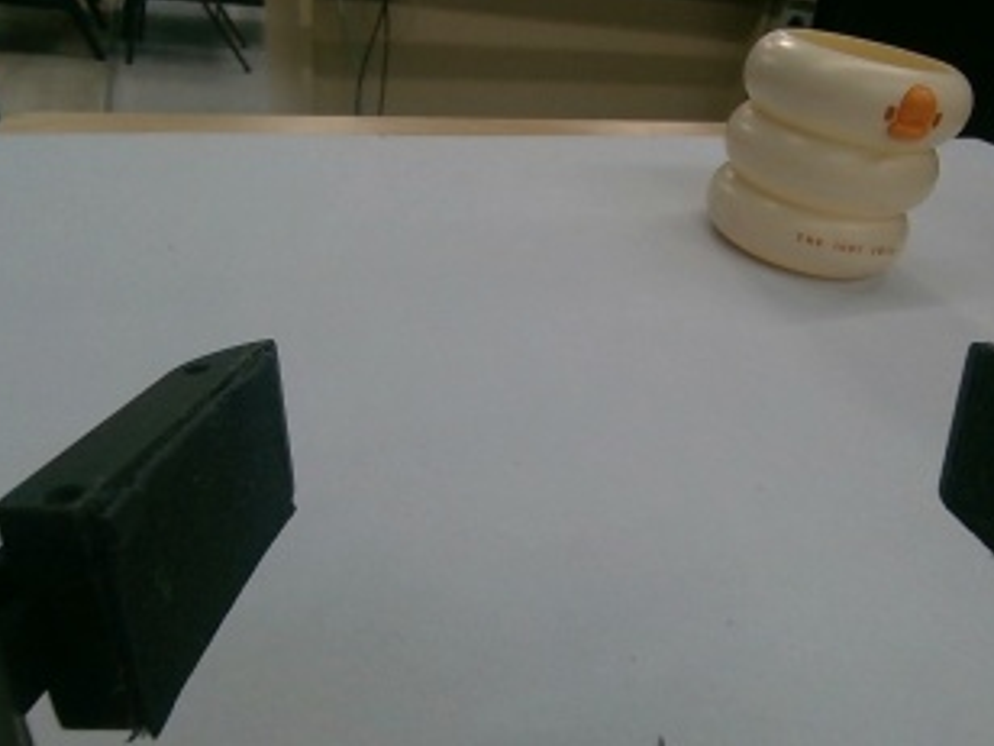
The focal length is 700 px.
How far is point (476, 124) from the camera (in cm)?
51.9
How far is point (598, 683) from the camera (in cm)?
15.4
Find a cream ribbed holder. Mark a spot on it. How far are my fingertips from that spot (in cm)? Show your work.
Where the fingertips would meet: at (601, 405), depth: about 11.4 cm
Cream ribbed holder: at (843, 124), depth: about 30.0 cm
Ahead = object depth - fingertip depth = 30.0 - 11.4 = 18.6 cm
Right of the fingertips: about 12.0 cm
Down from the fingertips: about -10.9 cm
Straight-line distance = sqrt(ahead^2 + right^2 + down^2) = sqrt(18.6^2 + 12.0^2 + (-10.9)^2) = 24.7 cm
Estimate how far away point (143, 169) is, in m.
0.34
